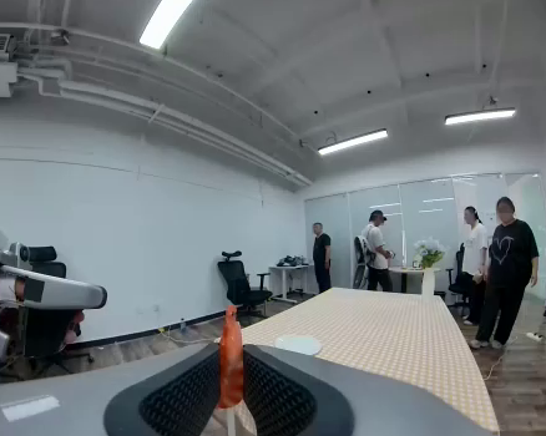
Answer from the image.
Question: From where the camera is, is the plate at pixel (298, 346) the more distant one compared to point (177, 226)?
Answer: No.

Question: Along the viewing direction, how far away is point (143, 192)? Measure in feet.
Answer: 6.7 feet.

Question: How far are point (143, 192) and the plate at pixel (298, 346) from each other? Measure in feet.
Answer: 7.8 feet or so.

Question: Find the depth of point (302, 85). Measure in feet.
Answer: 9.7 feet or so.

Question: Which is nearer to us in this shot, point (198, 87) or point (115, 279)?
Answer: Point (115, 279), it seems.

